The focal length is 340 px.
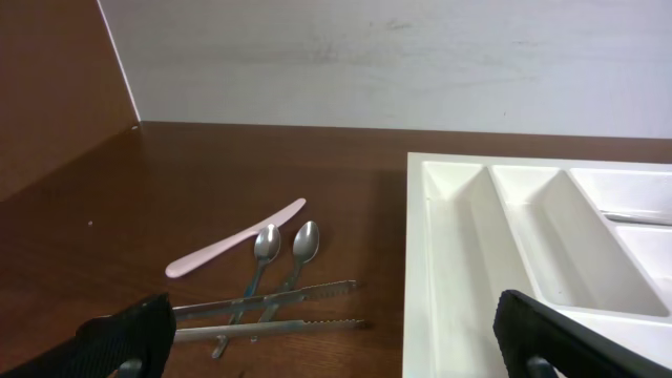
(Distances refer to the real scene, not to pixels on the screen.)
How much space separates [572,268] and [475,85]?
32.7 centimetres

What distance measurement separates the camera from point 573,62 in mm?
503

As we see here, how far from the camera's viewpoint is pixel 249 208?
0.425 m

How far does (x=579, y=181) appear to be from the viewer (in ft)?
1.252

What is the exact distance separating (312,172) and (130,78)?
442 mm

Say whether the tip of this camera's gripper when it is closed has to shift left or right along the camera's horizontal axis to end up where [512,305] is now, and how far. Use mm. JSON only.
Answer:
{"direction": "right", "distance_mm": 46}

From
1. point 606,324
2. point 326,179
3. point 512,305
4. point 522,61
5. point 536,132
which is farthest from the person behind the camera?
point 536,132

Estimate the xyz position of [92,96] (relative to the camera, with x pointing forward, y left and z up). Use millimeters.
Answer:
(599, 434, 167)

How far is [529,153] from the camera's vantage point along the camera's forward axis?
1.675 feet

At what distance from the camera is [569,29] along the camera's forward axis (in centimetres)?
48.3

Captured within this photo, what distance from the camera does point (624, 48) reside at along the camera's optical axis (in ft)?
1.584

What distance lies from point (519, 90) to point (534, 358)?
1.815ft

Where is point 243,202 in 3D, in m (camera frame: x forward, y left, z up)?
(0.440, 0.122, -0.016)

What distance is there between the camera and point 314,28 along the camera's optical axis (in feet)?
1.788

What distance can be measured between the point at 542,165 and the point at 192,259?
0.402 m

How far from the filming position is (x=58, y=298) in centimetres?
31.8

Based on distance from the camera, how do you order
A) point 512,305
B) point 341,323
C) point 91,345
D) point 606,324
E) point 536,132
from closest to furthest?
point 91,345 < point 512,305 < point 606,324 < point 341,323 < point 536,132

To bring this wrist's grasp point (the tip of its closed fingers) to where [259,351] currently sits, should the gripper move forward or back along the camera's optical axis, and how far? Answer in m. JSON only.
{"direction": "forward", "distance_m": 0.170}

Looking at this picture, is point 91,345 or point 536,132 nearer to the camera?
point 91,345

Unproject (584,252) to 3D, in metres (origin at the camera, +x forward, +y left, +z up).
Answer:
(0.321, -0.235, -0.059)

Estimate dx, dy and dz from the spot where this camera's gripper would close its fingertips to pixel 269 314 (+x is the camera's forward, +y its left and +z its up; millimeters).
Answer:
(197, 58, -73)

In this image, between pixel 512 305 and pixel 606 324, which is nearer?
pixel 512 305

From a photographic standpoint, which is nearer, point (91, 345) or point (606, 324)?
point (91, 345)

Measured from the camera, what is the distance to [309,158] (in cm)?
53.3

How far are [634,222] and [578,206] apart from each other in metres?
0.092

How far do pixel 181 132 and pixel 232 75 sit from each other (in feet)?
0.489

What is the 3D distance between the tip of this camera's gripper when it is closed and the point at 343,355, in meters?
0.189
